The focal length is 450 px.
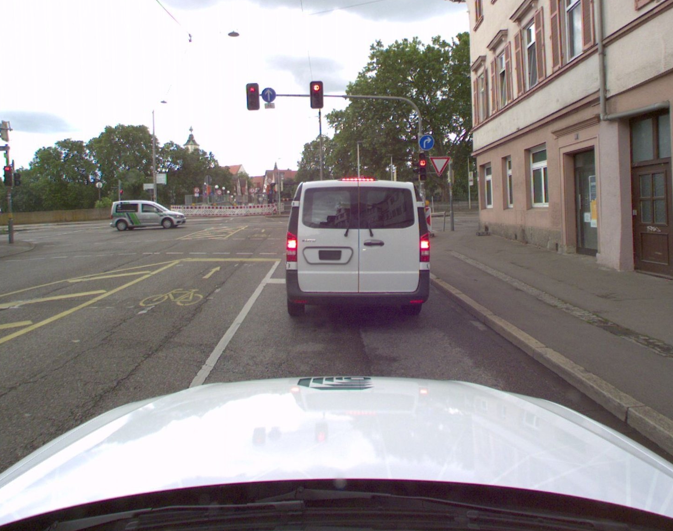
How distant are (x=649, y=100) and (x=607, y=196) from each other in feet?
6.86

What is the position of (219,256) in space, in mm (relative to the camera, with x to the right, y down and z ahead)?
(-3556, -310, 13542)

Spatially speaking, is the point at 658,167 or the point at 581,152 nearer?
the point at 658,167

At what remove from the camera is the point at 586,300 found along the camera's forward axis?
716cm

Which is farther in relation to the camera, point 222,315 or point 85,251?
point 85,251

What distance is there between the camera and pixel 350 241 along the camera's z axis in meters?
5.27

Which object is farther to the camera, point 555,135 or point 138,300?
point 555,135

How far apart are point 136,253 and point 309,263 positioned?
34.9 feet

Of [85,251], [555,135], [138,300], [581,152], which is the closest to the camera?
[138,300]

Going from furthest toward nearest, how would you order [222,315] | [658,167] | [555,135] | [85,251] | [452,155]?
[452,155]
[85,251]
[555,135]
[658,167]
[222,315]

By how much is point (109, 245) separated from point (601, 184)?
17516 mm

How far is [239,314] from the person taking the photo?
671cm

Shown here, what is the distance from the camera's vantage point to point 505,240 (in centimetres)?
1514

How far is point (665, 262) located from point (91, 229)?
87.6ft

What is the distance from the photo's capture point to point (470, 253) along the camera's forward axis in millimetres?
13370

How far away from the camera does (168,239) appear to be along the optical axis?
2051 cm

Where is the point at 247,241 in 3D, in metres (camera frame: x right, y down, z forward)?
(-3.80, -1.08, 18.89)

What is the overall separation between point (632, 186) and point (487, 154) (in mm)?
7790

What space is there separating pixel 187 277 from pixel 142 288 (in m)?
1.29

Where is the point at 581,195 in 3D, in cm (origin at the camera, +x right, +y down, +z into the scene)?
(614, -177, 1130)

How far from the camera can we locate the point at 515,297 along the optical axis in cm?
742

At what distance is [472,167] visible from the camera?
18.2 metres

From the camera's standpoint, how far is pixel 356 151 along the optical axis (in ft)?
135
